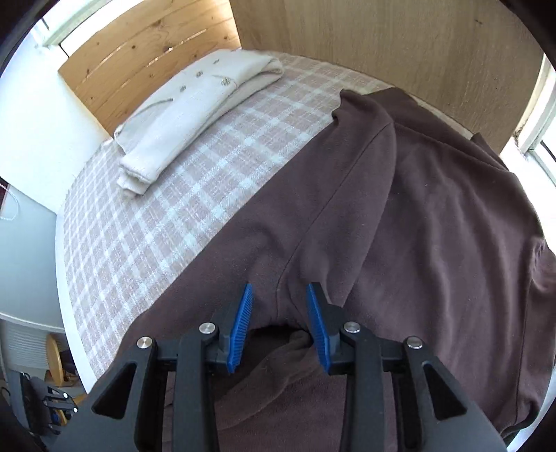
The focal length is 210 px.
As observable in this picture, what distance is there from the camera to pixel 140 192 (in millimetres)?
221

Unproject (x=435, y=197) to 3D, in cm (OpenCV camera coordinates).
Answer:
(12.7, -2.8, 13.8)

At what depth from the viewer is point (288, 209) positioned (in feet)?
0.514

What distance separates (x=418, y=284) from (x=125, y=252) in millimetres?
295

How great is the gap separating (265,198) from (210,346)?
0.120m

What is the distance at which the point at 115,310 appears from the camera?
18.4cm

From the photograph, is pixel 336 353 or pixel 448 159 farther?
pixel 448 159

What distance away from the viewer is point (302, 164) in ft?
0.566

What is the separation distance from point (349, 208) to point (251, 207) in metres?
0.074

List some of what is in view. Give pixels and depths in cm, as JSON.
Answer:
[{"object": "brown garment", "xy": [434, 226], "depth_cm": 13.1}]

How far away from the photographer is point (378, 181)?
14.3cm

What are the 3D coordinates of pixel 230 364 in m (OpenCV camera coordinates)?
(-0.017, 0.046, 0.063)

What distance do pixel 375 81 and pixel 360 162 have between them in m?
0.184

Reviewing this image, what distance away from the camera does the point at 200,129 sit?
0.232 m

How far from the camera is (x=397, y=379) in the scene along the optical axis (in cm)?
5.7

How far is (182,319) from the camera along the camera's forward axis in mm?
139

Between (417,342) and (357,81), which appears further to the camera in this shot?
(357,81)

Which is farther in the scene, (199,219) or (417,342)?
(199,219)
